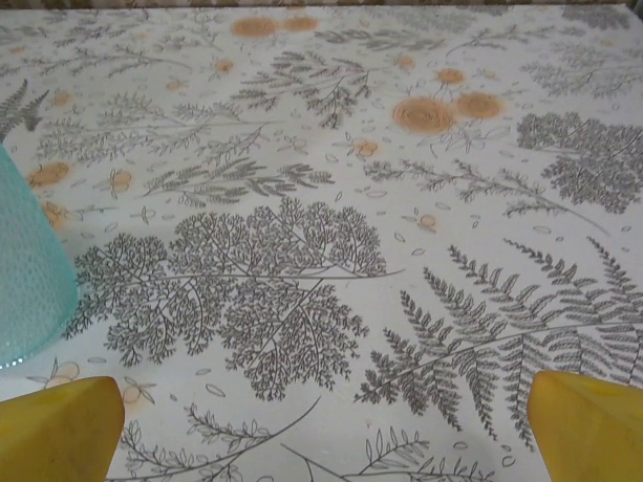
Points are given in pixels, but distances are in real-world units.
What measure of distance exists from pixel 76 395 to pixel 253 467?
8.6cm

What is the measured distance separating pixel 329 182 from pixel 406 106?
92 mm

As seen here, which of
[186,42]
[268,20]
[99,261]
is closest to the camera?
[99,261]

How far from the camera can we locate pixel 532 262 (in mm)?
200

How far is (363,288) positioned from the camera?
19.1cm

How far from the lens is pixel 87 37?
1.130 ft

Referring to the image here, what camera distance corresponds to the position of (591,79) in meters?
0.300

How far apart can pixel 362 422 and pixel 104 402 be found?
9.7 cm

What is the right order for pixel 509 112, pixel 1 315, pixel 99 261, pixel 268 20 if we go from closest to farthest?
1. pixel 1 315
2. pixel 99 261
3. pixel 509 112
4. pixel 268 20

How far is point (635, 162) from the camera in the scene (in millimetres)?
244

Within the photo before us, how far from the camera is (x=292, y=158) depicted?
24.7 cm

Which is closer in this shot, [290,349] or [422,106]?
[290,349]

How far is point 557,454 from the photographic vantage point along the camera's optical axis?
8.5 cm

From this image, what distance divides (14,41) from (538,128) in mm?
418

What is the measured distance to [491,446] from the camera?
0.149 m

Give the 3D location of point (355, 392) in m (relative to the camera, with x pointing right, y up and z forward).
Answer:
(0.013, -0.060, 0.161)

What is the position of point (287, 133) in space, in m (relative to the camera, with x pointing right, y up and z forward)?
(-0.021, 0.069, 0.262)

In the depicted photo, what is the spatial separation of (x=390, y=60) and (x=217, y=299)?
23.5 cm

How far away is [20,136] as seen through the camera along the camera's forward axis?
262 mm

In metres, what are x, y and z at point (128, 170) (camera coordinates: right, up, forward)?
(-0.115, 0.042, 0.242)

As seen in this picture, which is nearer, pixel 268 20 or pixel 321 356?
pixel 321 356

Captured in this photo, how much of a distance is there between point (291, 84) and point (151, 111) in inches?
3.92

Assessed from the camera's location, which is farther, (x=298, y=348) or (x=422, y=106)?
(x=422, y=106)
